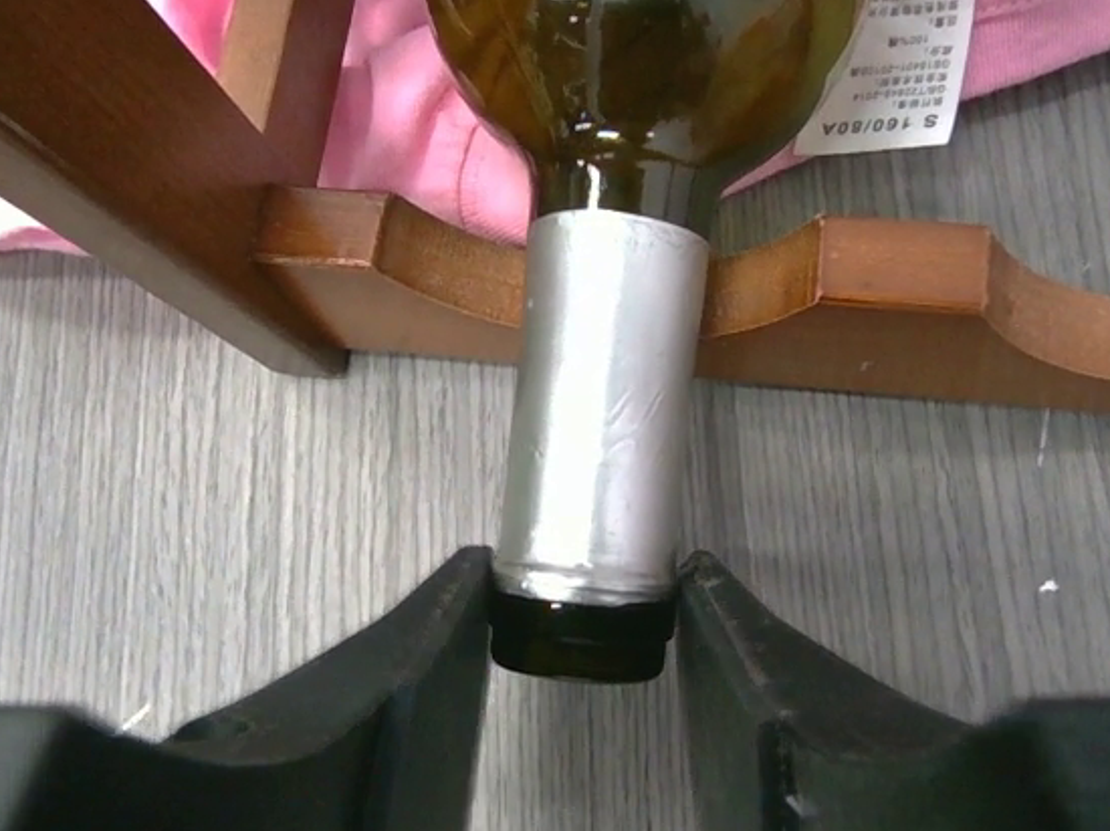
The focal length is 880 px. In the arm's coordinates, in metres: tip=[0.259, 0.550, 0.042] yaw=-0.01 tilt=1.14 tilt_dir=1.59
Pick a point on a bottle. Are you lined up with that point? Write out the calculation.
Bottle: at (640, 73)
Where the gripper would land if lowered straight down: (579, 567)
Error right in the image ~ 0.012 m
Error up in the image ~ 0.065 m
Image right, in the arm's axes = (cos(yaw), sin(yaw)) = (cos(-0.01), sin(-0.01)) = (1.000, -0.010)
Image up, in the arm's axes = (-sin(yaw), cos(yaw)) = (0.010, 1.000)
Move = error right * image right + error up * image up = 0.012 * (1.000, -0.010) + 0.065 * (0.010, 1.000) = (0.013, 0.065) m
Goal = tip + move = (0.259, 0.550) + (0.013, 0.065) = (0.272, 0.615) m
Length of the move = sqrt(0.013**2 + 0.065**2) = 0.066 m
Lined up (within 0.02 m)? 0.066 >= 0.02, so no
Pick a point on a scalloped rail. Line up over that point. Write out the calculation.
Scalloped rail: at (872, 305)
Where the gripper would land if lowered straight down: (579, 567)
Error right in the image ~ 0.047 m
Error up in the image ~ 0.035 m
Image right, in the arm's axes = (cos(yaw), sin(yaw)) = (cos(-0.01), sin(-0.01)) = (1.000, -0.010)
Image up, in the arm's axes = (-sin(yaw), cos(yaw)) = (0.010, 1.000)
Move = error right * image right + error up * image up = 0.047 * (1.000, -0.010) + 0.035 * (0.010, 1.000) = (0.047, 0.035) m
Goal = tip + move = (0.259, 0.550) + (0.047, 0.035) = (0.306, 0.585) m
Length of the move = sqrt(0.047**2 + 0.035**2) = 0.059 m
Lined up before moving (within 0.02 m)? 0.059 >= 0.02, so no
